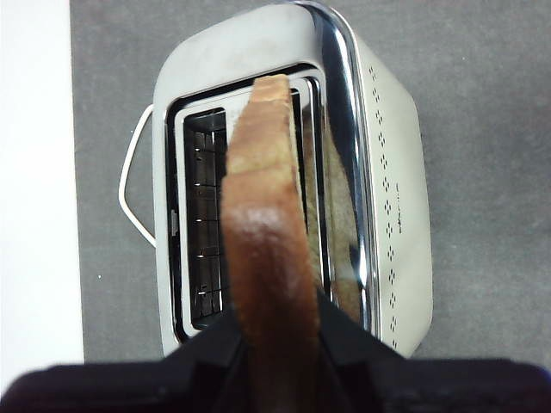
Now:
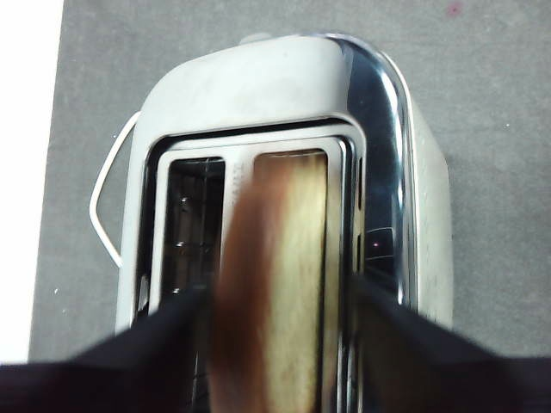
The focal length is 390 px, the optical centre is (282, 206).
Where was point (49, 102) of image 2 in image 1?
[69, 112]
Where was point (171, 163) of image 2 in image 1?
[185, 118]
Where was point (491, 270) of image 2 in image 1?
[465, 185]
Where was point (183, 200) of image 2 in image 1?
[197, 149]
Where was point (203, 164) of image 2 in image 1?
[210, 118]
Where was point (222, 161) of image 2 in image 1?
[223, 112]
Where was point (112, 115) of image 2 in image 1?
[127, 114]
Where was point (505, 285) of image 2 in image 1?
[479, 194]
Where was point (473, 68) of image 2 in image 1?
[429, 15]
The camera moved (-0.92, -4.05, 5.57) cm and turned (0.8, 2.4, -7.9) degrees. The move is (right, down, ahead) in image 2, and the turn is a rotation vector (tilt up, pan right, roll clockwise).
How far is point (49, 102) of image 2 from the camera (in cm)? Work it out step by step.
Same point in image 1: (69, 112)
Lens distortion: small
With the camera's turn undone = (69, 112) rotated by (-0.8, -2.4, 7.9) degrees = (63, 86)
Shift in y = 86 - 102 = -16 px
Pixels from centre = 86 - 206 = -120 px
Depth = (focal length * move down - pixels from centre * move ahead) / shift = (390 * (-4.05) - (-120) * 5.57) / (-16) = (-1579.5 - (-668.4)) / (-16) = -911.1 / (-16) = 56.9 cm
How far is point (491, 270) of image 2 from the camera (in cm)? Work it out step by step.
Same point in image 1: (465, 185)
Lens distortion: small
With the camera's turn undone = (465, 185) rotated by (-0.8, -2.4, 7.9) degrees = (446, 215)
Shift in y = 215 - 270 = -55 px
Pixels from centre = 215 - 206 = 9 px
Depth = (focal length * move down - pixels from centre * move ahead) / shift = (390 * (-4.05) - 9 * 5.57) / (-55) = (-1579.5 - 50.13) / (-55) = -1629.63 / (-55) = 29.6 cm
